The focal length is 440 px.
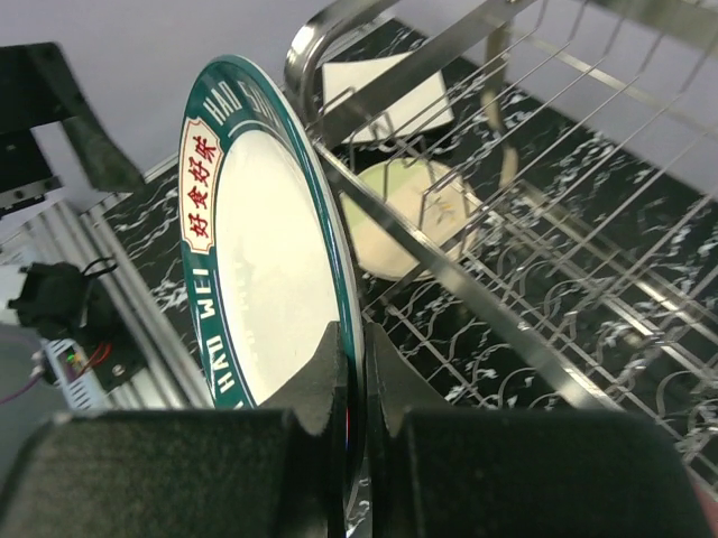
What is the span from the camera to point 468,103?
77.3 centimetres

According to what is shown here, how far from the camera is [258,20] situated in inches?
32.57

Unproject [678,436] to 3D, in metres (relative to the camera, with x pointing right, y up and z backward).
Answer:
(0.355, -0.184, -0.489)

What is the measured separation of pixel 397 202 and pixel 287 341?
488mm

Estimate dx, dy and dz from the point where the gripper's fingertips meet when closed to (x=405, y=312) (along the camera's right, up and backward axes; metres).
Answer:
(0.060, -0.034, -0.459)

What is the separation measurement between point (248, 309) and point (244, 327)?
14mm

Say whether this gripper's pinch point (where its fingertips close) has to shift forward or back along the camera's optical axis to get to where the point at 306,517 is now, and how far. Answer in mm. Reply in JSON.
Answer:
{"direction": "back", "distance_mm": 99}

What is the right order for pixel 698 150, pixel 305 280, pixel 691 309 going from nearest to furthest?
pixel 305 280, pixel 691 309, pixel 698 150

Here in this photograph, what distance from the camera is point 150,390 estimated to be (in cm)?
61.1

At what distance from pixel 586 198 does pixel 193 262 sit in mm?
587

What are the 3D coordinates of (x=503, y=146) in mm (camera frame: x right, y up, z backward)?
(229, 209, -717)

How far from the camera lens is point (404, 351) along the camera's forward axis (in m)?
0.582

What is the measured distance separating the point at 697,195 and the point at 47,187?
30.52 inches

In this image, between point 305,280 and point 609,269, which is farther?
point 609,269

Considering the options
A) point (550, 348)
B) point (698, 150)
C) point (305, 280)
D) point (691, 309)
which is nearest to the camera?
point (305, 280)

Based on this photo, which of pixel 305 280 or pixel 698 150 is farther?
pixel 698 150

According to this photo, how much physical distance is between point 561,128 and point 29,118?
70.6 centimetres

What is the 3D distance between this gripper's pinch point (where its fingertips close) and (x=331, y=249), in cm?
4.5

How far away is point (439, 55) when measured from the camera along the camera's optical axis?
322 millimetres

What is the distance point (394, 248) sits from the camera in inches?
25.08

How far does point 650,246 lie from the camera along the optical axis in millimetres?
599

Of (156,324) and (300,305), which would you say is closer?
(300,305)

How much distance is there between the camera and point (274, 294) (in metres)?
0.218

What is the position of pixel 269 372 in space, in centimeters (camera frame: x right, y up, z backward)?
(-5.0, -5.2, -23.3)

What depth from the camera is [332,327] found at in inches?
5.19

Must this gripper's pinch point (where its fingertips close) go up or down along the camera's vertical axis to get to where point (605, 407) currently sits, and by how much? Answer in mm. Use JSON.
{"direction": "down", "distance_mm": 42}

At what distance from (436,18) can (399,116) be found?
0.811 ft
